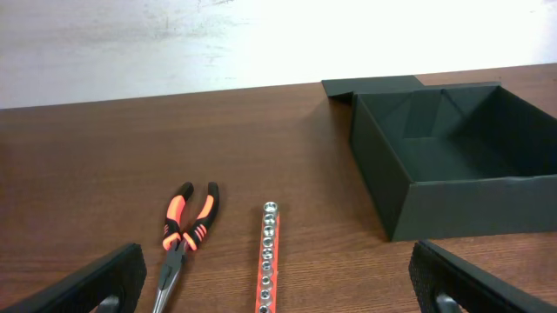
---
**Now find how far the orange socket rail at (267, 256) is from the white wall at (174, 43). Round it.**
roughly 47 centimetres

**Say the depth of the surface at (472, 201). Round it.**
About 25 centimetres from the camera.

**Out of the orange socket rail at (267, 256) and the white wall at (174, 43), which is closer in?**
The orange socket rail is nearer the lens.

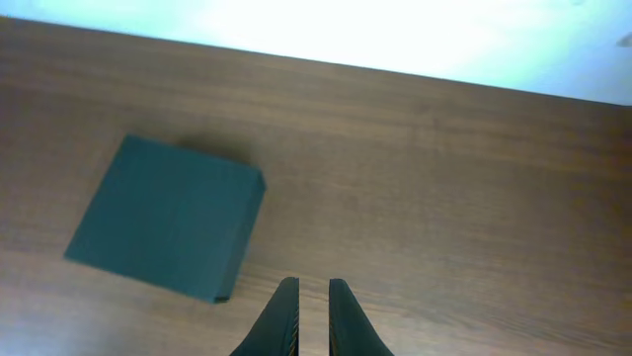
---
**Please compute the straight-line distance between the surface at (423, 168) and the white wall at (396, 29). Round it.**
It comes to 23 centimetres.

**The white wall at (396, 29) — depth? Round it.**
Maybe 51 centimetres.

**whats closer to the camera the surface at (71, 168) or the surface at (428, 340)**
The surface at (428, 340).

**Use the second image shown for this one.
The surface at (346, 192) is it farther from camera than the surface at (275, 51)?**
No.

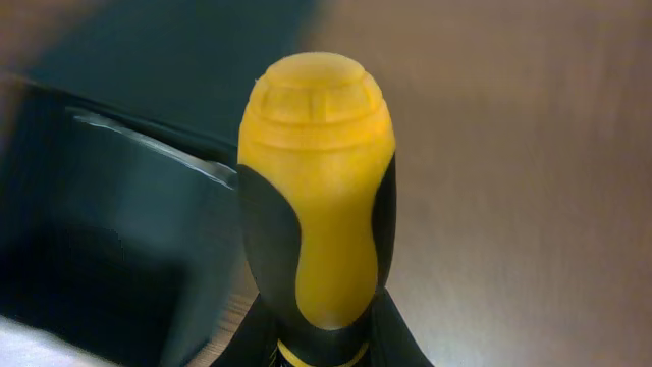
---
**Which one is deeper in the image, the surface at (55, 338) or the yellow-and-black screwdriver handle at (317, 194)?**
The surface at (55, 338) is farther.

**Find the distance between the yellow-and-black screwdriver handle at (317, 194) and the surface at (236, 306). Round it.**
Just about 29 centimetres.

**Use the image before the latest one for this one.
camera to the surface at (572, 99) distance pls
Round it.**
Close to 59 centimetres.

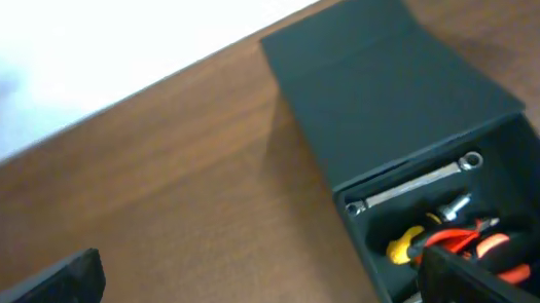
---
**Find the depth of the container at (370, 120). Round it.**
Its depth is about 36 centimetres.

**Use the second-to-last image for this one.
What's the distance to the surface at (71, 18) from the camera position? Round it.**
Estimated at 34 centimetres.

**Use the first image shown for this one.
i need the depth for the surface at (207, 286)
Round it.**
About 26 centimetres.

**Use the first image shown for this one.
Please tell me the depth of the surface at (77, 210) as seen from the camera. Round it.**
34 centimetres.

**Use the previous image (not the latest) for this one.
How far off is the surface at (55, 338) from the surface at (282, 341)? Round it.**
The distance is about 27 centimetres.

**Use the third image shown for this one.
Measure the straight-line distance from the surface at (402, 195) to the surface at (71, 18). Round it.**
About 38 centimetres, straight-line.

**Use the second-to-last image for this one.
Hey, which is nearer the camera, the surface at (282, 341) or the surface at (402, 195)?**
The closer one is the surface at (282, 341).

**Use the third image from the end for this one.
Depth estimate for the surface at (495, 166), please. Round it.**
It's roughly 54 centimetres from the lens.

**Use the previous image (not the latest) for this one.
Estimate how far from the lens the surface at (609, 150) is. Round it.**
Its depth is about 29 centimetres.

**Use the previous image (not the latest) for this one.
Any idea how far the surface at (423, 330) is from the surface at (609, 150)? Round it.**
Straight line: 23 centimetres.

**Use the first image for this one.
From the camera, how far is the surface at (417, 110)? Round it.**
The surface at (417, 110) sits about 40 centimetres away.

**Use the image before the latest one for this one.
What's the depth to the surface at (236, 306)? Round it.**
That's 31 centimetres.

